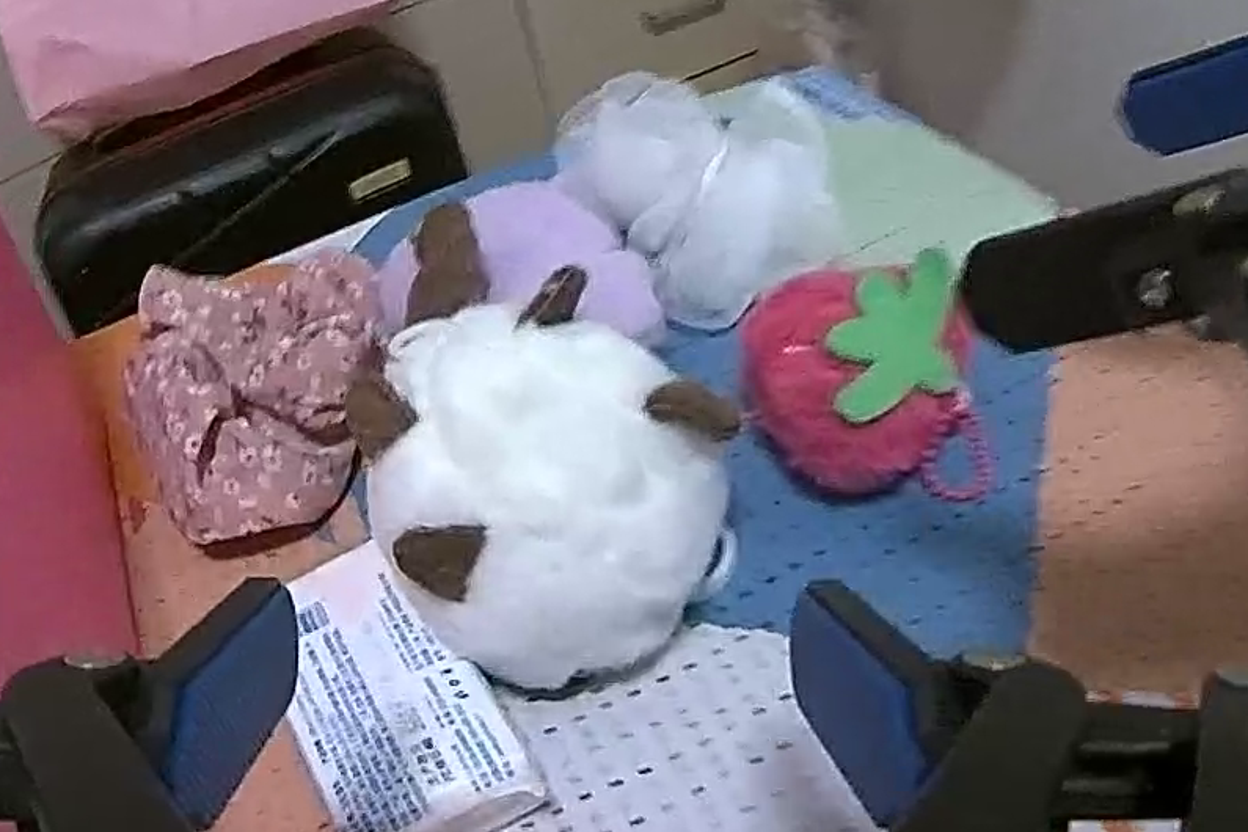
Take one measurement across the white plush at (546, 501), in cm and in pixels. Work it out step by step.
True size ≈ 7.6 cm
Opposite edges: (517, 685), (575, 322)
Size in pixels = √((575 − 517)² + (685 − 322)²) = 368 px
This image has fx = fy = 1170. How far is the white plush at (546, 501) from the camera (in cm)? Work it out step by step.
Depth = focal length × true size ÷ size in pixels = 1170 × 7.6 ÷ 368 = 24.2 cm
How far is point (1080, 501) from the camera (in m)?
0.26
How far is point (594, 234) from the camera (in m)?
0.34
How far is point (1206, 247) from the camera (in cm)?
13.5
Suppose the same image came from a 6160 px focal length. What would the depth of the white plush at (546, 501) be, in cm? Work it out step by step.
Depth = focal length × true size ÷ size in pixels = 6160 × 7.6 ÷ 368 = 127.2 cm
